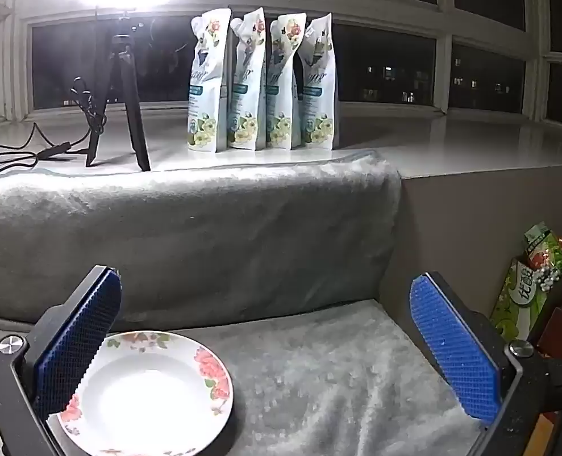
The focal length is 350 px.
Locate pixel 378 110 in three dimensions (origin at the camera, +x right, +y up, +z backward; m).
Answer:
(0.373, 0.432, -1.230)

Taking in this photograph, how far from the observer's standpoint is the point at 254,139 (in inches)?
21.16

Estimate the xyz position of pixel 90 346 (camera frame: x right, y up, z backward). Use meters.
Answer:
(-0.055, -0.038, -0.089)

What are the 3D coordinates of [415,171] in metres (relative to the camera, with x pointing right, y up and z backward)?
(0.191, 0.075, -0.466)

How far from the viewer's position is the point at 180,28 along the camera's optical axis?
94.6 centimetres

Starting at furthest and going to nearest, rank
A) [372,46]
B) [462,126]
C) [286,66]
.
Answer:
[372,46], [462,126], [286,66]

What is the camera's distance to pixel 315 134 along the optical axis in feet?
1.865

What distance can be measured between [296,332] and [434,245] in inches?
10.05

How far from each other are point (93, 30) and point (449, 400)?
1.252 m

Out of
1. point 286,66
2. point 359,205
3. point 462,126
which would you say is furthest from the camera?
point 462,126

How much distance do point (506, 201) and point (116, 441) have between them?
653 mm

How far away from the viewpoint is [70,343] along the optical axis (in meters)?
0.079

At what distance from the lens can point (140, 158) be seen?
0.418 meters

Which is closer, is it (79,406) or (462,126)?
(79,406)

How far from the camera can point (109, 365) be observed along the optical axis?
13.22 inches

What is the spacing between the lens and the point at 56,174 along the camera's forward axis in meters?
0.356

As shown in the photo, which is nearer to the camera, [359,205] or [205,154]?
[359,205]

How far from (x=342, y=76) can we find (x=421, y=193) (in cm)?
87.5

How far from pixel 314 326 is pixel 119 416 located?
26.2cm

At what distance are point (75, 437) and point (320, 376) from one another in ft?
0.852

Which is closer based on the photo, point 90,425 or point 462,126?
point 90,425

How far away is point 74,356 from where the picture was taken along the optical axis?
8.0 cm

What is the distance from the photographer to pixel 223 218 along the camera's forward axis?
0.386 m
